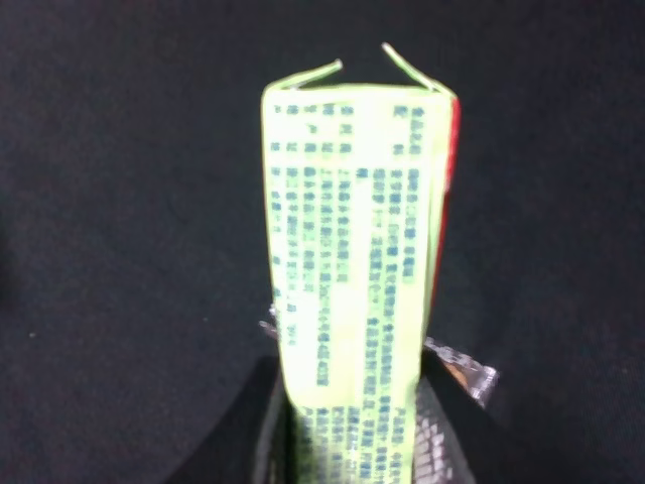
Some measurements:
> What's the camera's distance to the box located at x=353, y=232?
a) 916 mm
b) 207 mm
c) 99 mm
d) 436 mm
c
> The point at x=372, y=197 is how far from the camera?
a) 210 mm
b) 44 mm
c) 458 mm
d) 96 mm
d
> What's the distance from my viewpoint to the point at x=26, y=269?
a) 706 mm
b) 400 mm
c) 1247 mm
b
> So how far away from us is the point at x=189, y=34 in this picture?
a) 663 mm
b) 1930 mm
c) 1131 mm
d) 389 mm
d
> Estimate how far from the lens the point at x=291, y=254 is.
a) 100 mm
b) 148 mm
a
